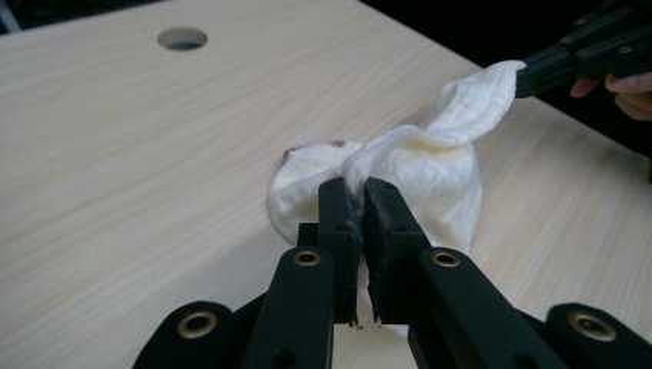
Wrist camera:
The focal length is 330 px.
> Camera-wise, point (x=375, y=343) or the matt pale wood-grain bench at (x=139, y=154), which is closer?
Point (x=375, y=343).
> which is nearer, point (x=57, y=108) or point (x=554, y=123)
Point (x=57, y=108).
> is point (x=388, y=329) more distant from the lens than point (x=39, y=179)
No.
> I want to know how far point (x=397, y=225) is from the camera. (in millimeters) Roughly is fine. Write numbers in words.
Eighty millimetres.
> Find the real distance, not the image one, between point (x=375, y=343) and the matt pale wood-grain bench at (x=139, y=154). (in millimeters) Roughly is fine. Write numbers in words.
Two hundred eight millimetres.
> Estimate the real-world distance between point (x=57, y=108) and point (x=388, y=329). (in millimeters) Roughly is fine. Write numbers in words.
Two hundred ninety-five millimetres.
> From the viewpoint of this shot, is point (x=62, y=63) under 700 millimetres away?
Yes.
